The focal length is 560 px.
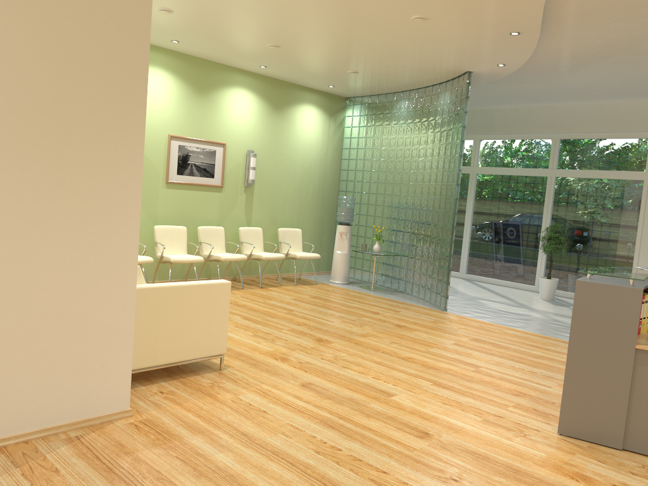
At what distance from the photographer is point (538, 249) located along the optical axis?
10.7 metres

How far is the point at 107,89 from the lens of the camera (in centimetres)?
323

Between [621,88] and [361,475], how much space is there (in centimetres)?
790

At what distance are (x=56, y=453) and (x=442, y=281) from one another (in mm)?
6006

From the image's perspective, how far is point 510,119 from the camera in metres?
11.0

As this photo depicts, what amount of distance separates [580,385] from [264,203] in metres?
6.49

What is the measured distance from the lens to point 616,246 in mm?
9751

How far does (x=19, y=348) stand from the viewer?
3.05 m

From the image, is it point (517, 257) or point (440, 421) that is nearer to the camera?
point (440, 421)

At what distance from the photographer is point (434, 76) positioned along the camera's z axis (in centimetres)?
816

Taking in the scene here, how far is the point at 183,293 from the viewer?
425cm

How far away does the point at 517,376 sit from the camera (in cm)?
513

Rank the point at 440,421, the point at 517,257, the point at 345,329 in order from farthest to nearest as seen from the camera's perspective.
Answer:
the point at 517,257 > the point at 345,329 > the point at 440,421

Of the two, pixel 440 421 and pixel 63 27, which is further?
pixel 440 421

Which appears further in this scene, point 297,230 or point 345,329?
point 297,230

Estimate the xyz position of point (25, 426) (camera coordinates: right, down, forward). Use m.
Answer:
(-1.66, 1.02, 3.13)

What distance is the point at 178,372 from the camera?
4.47 metres

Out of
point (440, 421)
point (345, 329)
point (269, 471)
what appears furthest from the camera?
point (345, 329)

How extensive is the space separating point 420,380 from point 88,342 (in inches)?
107

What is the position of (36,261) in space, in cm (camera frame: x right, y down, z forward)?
(-157, 10, 306)

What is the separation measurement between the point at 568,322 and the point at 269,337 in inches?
180

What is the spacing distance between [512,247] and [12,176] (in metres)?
9.74

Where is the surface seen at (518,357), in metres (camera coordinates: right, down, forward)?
(2.02, 1.18, 5.82)
